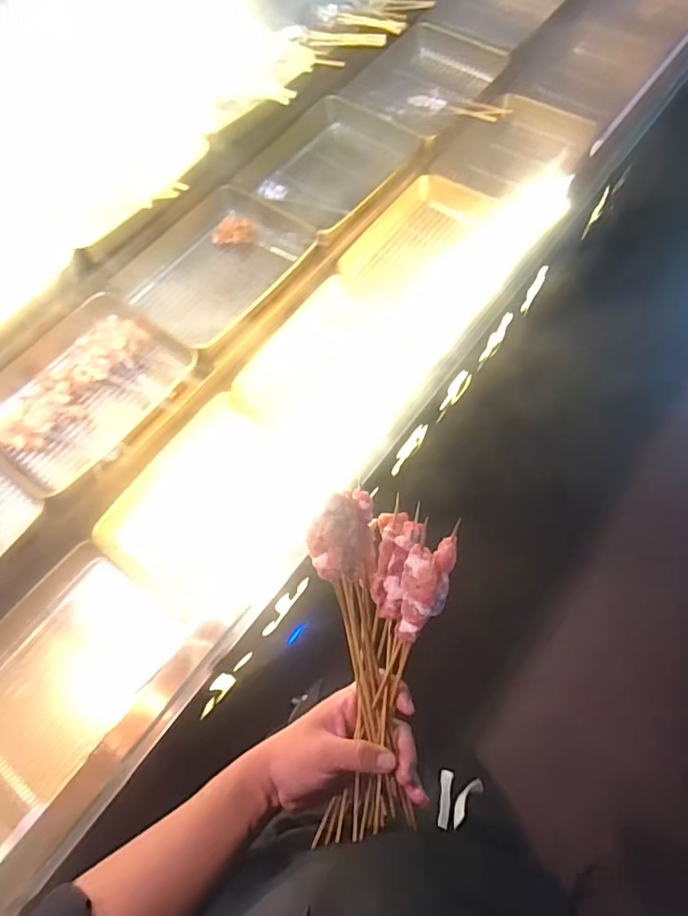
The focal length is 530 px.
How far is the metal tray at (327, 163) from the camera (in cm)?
120.0
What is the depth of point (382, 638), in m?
0.405
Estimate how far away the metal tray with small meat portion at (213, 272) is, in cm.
107.8
